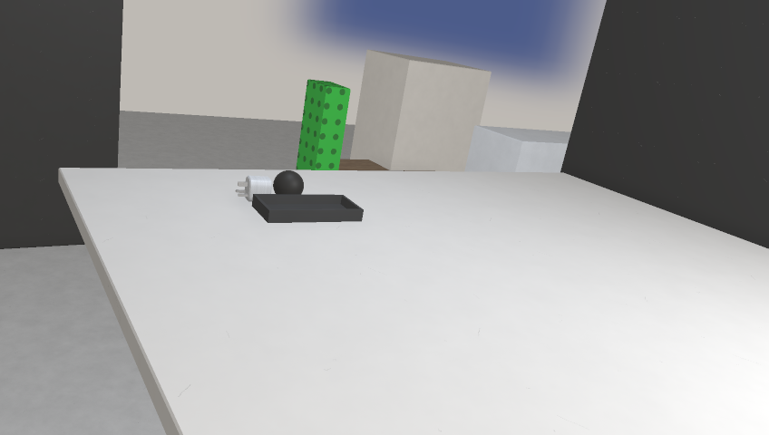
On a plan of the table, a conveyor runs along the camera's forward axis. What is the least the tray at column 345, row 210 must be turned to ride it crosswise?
around 30 degrees
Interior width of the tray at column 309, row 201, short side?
around 76 mm
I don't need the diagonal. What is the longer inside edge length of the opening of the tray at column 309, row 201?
around 167 mm
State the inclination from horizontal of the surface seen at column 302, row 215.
around 87 degrees
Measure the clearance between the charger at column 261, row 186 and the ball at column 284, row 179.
around 9 mm
